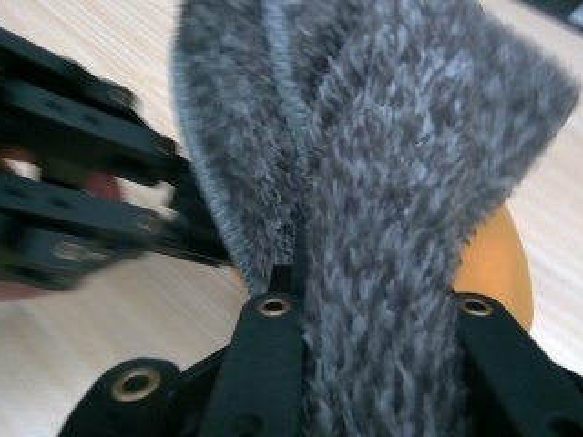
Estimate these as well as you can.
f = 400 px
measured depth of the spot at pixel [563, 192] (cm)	26
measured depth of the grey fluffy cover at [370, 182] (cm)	7
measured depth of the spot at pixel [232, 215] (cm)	10
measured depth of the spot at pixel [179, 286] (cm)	23
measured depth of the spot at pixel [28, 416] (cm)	20
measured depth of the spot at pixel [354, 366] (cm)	6
